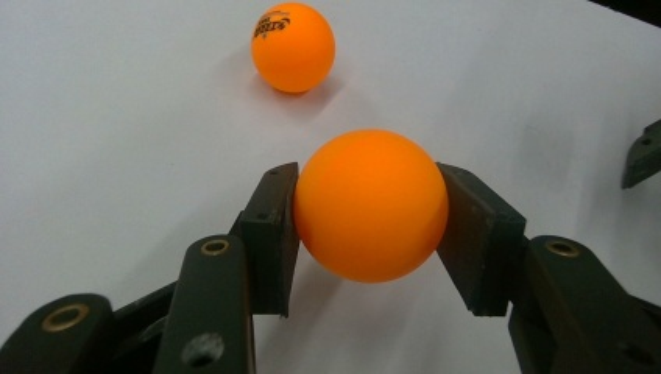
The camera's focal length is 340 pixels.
Q1. To pick up the orange ball at pixel (370, 194), how wide is it across?
(A) 4.0 cm
(B) 8.4 cm
A1. (A)

